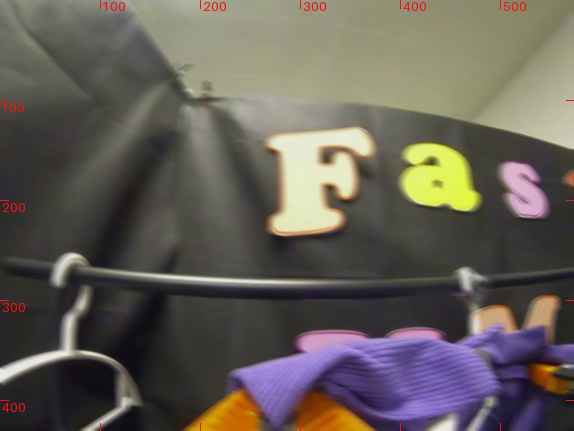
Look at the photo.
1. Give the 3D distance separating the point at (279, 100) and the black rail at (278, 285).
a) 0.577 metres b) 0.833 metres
b
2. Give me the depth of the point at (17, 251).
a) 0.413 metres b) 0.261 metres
b
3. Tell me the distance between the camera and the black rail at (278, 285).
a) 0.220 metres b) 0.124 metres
a
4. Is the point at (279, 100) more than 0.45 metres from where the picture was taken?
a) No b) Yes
b
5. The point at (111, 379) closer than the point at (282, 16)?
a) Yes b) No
a
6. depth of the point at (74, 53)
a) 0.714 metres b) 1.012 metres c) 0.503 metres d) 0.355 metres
d
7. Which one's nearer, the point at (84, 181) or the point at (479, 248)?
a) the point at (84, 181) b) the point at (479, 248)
a
